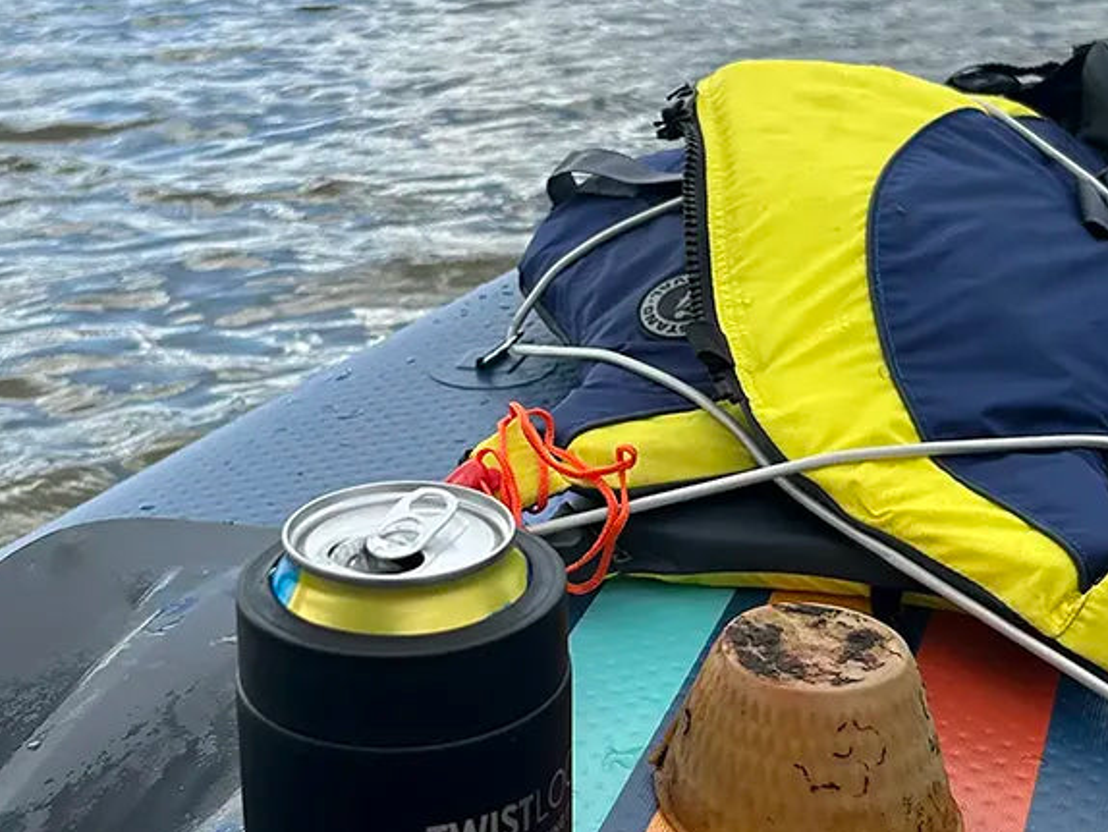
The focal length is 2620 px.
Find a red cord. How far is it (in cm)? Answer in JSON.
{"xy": [547, 464], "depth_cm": 89.9}
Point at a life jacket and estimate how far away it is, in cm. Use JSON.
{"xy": [921, 346], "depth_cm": 93.5}
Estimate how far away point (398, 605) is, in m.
0.571
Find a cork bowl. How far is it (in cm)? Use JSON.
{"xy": [809, 749], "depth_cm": 75.6}
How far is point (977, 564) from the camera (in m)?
0.865
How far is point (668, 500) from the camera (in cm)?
90.6
